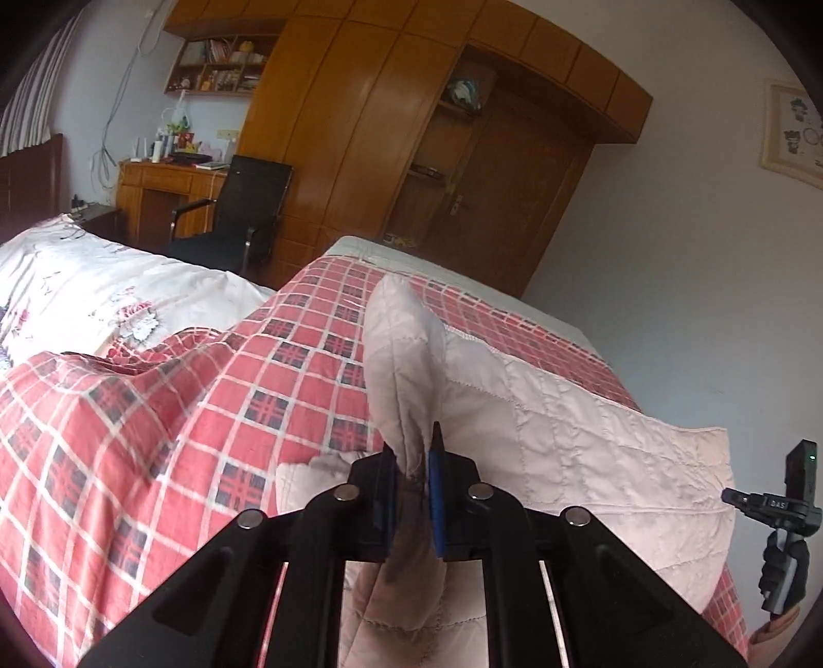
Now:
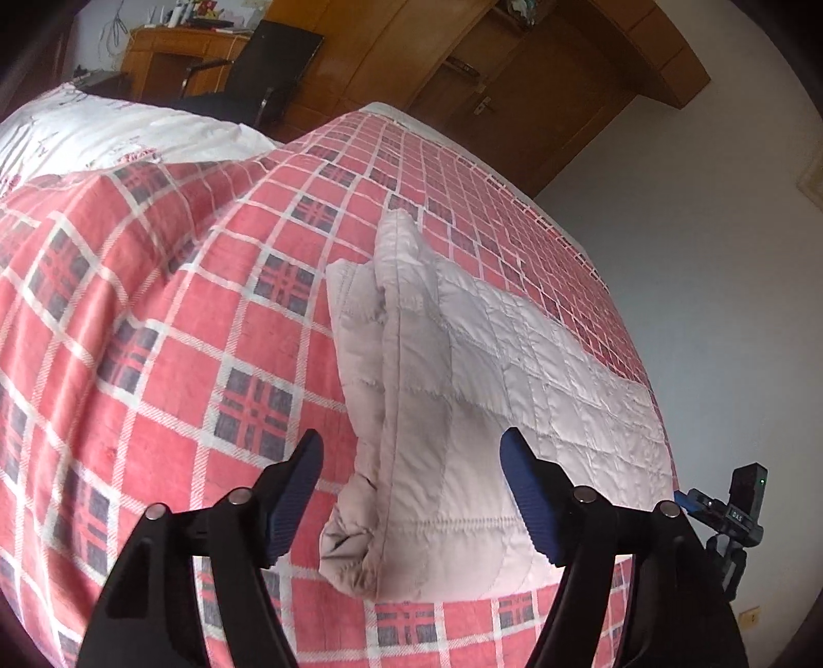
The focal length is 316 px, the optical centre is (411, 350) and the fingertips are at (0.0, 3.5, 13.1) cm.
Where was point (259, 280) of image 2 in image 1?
[219, 487]
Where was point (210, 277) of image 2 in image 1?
[180, 488]
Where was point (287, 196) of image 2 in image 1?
[241, 393]
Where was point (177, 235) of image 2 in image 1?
[152, 445]
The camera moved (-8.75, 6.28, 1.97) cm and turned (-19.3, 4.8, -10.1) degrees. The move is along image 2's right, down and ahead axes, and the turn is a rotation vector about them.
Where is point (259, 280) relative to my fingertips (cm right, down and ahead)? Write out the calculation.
In image 1: (219, 487)
Lens distortion: too large to triangulate
Depth ≈ 20.3 cm
Right of the camera ≈ -10.9 cm
Down from the camera ≈ -5.0 cm
From the fingertips = (right, down, depth) - fingertips = (-10.9, -5.0, 20.3) - (0.0, 3.5, 13.1) = (-10.9, -8.5, 7.2) cm
Between the fingers? no
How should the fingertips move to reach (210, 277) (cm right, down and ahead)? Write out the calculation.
In image 1: (180, 488)
Lens distortion: too large to triangulate
Depth ≈ 18.0 cm
Right of the camera ≈ -13.7 cm
Down from the camera ≈ -5.0 cm
From the fingertips = (right, down, depth) - fingertips = (-13.7, -5.0, 18.0) - (0.0, 3.5, 13.1) = (-13.7, -8.5, 4.9) cm
Between the fingers? no
